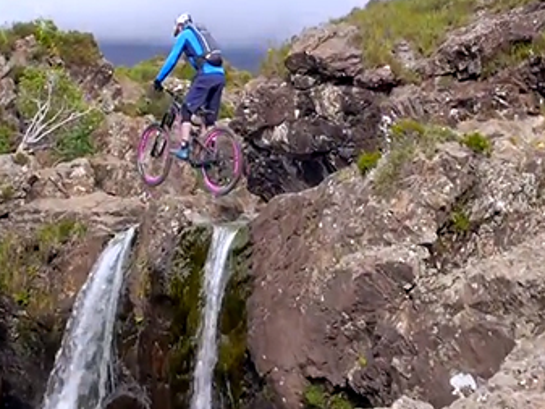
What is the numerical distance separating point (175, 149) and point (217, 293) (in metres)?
3.17

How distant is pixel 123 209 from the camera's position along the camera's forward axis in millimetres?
17635

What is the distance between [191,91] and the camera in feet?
48.3

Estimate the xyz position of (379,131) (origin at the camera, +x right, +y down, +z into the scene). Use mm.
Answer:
(2317, -1577, 18427)

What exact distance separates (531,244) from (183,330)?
5824 millimetres

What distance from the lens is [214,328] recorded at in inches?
530

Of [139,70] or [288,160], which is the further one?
[139,70]

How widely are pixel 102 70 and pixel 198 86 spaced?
72.8 ft

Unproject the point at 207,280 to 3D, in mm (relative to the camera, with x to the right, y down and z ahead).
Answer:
(-1083, 1272, 13968)

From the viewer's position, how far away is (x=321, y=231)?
12.9 meters

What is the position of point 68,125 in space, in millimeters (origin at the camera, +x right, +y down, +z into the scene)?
(-6295, -2446, 25842)

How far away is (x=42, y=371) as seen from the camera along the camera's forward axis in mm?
15443

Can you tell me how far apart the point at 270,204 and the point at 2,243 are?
20.7 feet

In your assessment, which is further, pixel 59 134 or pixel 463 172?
pixel 59 134

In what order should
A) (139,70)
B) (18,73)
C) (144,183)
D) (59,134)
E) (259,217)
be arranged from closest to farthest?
(259,217), (144,183), (59,134), (18,73), (139,70)

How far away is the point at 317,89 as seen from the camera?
763 inches

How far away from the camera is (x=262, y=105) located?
19.9 metres

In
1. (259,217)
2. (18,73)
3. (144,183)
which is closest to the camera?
(259,217)

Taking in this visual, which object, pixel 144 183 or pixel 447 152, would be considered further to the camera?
pixel 144 183

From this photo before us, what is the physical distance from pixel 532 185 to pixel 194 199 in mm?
6754

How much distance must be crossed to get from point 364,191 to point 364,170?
46 centimetres

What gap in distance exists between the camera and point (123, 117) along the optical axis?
28.4 meters

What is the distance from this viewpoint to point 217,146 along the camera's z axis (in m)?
15.0
